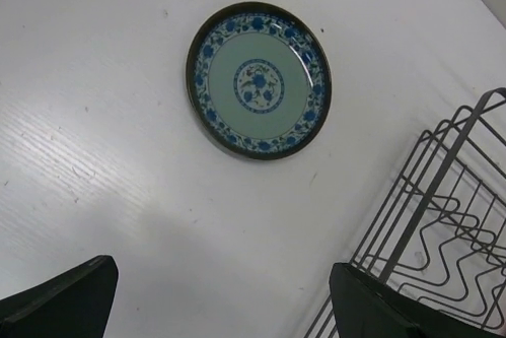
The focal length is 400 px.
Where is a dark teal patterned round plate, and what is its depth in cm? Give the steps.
Position in the image: (259, 82)
Edge pixels: (219, 11), (299, 149)
Size in pixels = sqrt((299 - 219)^2 + (149 - 11)^2) = 160 px
True size: about 15.0 cm
Depth = focal length * true size / size in pixels = 400 * 15.0 / 160 = 37.5 cm
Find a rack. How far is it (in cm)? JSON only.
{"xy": [461, 218], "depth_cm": 48.7}
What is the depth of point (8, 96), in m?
0.331
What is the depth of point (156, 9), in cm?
36.5
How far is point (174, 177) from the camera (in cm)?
37.8
